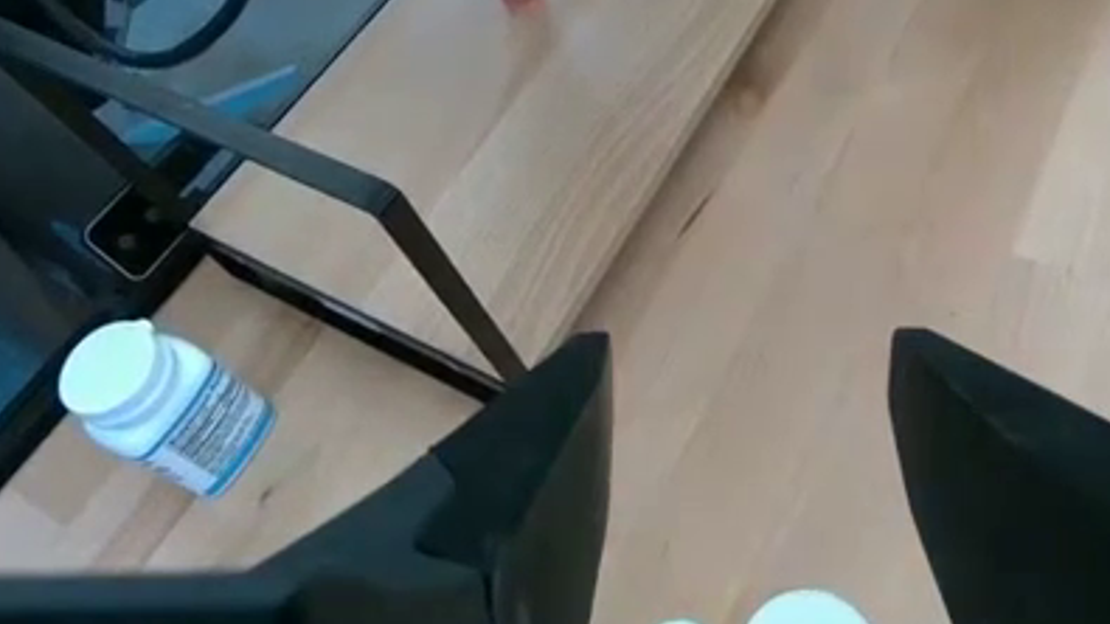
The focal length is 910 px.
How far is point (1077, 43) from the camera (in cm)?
48.6
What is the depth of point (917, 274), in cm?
42.2
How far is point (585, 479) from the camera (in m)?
0.084
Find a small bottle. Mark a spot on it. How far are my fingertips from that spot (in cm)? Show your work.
Where the fingertips would meet: at (765, 373), depth ≈ 10.9 cm
Small bottle: at (170, 411), depth ≈ 36.3 cm
Ahead = object depth - fingertip depth = 36.3 - 10.9 = 25.4 cm
Right of the fingertips ≈ -21.5 cm
Down from the fingertips ≈ 5.9 cm
Distance = √(ahead² + right² + down²) = √(25.4² + (-21.5)² + 5.9²) = 33.8 cm
